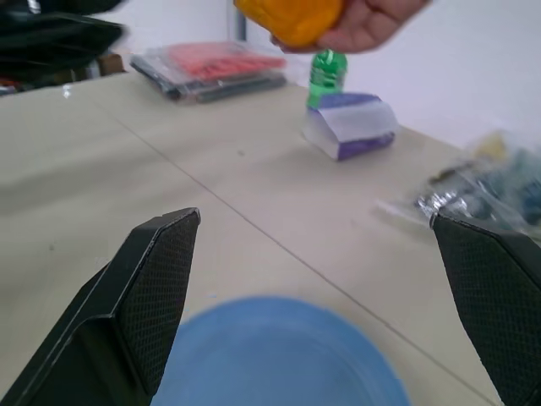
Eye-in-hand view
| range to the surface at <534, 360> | 0.062 meters |
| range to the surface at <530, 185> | 0.349 meters |
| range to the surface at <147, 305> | 0.066 meters |
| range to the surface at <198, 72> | 0.686 meters |
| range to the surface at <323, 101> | 0.546 meters |
